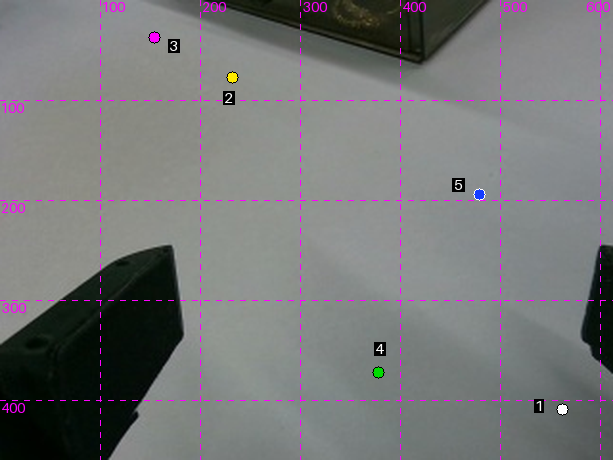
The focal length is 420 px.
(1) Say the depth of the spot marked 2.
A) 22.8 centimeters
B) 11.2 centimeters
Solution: A
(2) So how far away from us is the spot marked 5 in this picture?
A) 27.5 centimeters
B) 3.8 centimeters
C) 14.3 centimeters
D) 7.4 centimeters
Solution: C
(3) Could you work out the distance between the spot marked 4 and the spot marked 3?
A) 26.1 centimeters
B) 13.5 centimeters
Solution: A
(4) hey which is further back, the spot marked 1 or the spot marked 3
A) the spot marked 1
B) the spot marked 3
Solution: B
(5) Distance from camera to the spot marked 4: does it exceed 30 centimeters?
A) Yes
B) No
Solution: B
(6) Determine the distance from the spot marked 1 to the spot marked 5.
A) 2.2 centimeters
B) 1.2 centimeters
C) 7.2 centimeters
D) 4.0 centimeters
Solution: C
